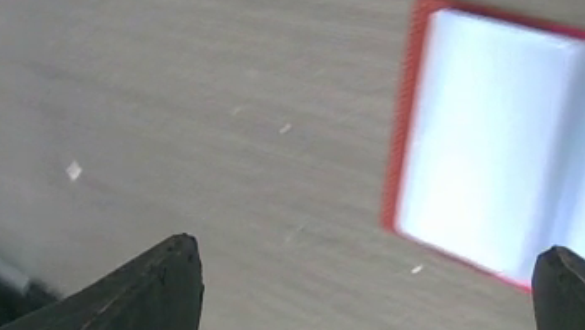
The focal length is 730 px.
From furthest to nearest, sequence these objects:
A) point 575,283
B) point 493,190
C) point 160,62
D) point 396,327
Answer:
point 160,62
point 396,327
point 493,190
point 575,283

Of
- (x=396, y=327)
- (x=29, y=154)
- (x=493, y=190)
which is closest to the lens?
(x=493, y=190)

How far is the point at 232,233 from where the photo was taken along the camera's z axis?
0.400 meters

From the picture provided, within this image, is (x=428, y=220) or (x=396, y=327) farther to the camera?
(x=396, y=327)

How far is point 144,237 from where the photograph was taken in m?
0.456

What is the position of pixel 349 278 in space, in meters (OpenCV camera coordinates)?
(0.028, 0.055, 0.348)

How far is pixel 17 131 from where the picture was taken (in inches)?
21.28

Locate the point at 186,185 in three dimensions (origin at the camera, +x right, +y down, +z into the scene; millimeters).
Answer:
(-58, 12, 420)

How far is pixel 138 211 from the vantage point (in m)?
0.457

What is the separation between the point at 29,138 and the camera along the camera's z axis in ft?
1.738

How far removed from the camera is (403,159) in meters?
0.304

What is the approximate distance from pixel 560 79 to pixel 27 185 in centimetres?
41.3

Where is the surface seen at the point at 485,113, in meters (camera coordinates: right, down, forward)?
(0.074, -0.020, 0.270)

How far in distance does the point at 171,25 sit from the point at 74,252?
196mm

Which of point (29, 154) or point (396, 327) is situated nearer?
point (396, 327)

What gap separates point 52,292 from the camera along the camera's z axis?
1.804ft

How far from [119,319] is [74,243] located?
0.431 meters

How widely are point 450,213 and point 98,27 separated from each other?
0.855 ft

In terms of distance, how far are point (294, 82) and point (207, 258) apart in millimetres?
126

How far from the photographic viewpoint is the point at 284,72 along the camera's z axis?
35.2 centimetres

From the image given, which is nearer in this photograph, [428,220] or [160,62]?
[428,220]

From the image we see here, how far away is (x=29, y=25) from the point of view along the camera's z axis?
50.2cm

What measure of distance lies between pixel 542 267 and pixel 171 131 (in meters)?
0.311
